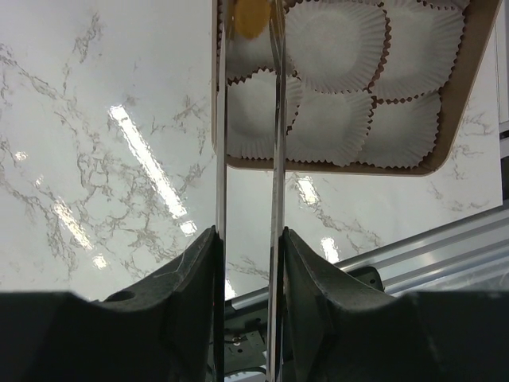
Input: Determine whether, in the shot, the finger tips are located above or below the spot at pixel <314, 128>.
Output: Below.
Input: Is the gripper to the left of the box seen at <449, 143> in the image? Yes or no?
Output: Yes.
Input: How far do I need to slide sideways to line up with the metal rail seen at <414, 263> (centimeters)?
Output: 18.9 cm to the right.
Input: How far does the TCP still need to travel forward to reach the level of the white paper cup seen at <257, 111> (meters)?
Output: 0.142 m.
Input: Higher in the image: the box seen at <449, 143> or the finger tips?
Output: The box seen at <449, 143>.
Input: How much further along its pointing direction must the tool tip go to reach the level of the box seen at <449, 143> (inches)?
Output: 3.9 in.
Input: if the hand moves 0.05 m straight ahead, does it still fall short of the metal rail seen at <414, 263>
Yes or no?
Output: Yes.
